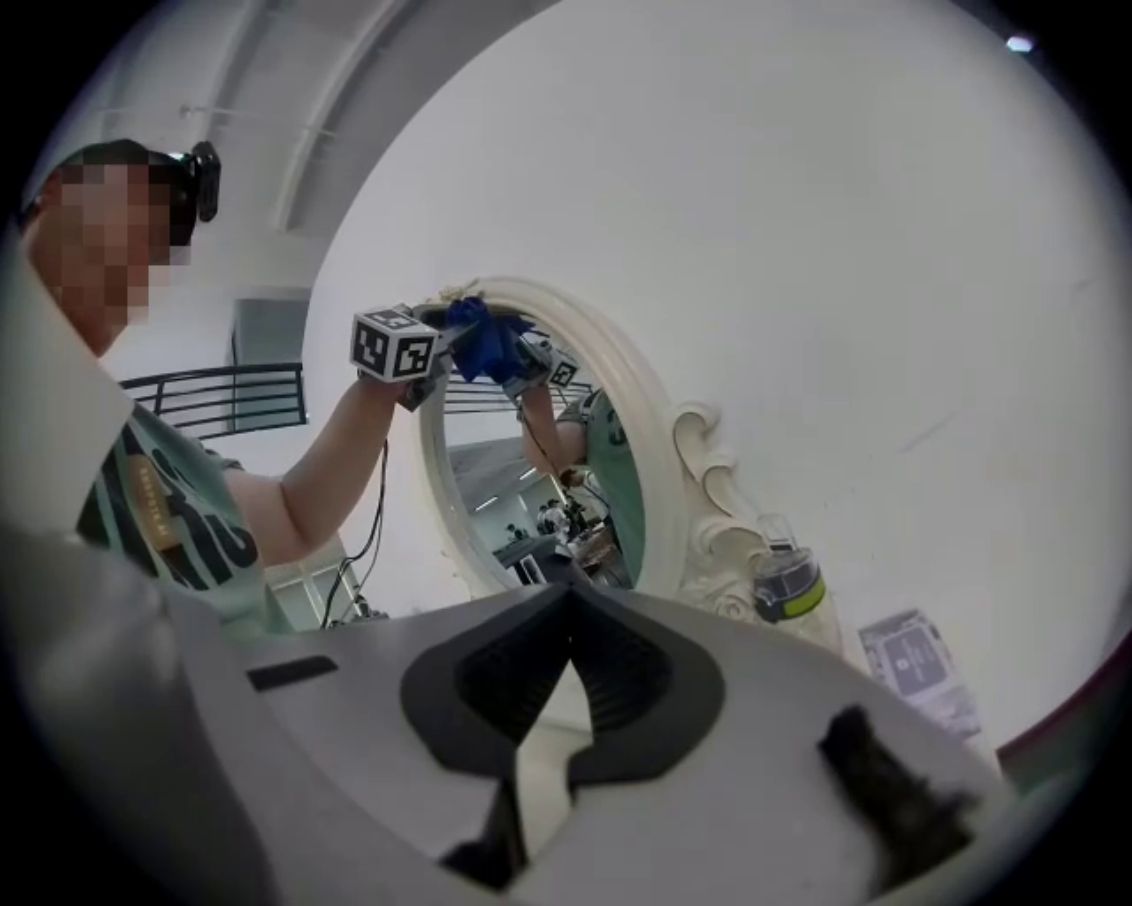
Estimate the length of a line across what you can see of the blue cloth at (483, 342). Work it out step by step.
Real size ≈ 10.4 cm
Edge pixels: (475, 378), (491, 314)
Size in pixels = √((491 − 475)² + (378 − 314)²) = 66 px
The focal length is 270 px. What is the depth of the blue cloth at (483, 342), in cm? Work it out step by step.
Depth = focal length × real size / size in pixels = 270 × 10.4 / 66 = 42.5 cm
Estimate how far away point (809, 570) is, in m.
0.149
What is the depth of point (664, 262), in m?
0.254
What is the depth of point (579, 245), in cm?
29.4
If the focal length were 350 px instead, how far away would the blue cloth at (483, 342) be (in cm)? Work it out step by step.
Depth = focal length × real size / size in pixels = 350 × 10.4 / 66 = 55.2 cm
